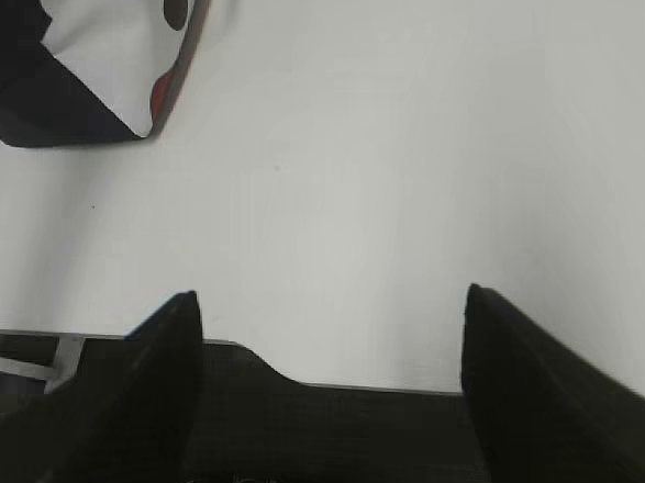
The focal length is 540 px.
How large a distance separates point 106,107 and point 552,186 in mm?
336

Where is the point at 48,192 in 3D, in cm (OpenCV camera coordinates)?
(-23.6, -4.3, 47.4)

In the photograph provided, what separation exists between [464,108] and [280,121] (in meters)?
0.150

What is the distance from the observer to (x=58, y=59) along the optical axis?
380 millimetres

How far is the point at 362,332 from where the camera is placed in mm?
368

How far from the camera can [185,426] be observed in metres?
0.110

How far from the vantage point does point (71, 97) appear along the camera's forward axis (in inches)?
15.74

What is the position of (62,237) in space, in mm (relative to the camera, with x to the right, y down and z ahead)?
(-213, -4, 452)

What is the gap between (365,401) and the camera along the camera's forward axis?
0.354 meters

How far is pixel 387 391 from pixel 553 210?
0.169 metres

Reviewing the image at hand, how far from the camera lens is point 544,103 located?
404 millimetres

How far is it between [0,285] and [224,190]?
19.5 centimetres

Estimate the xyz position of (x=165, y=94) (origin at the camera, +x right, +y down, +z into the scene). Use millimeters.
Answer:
(-136, -127, 466)

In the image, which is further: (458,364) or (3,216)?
(3,216)

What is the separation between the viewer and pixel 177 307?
108 millimetres

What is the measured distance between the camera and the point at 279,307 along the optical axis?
38.8 cm

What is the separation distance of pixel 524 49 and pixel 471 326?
0.381 metres

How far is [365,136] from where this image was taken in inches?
16.83

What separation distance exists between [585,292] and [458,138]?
14.3 cm

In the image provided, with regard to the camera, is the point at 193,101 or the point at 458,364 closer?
the point at 458,364
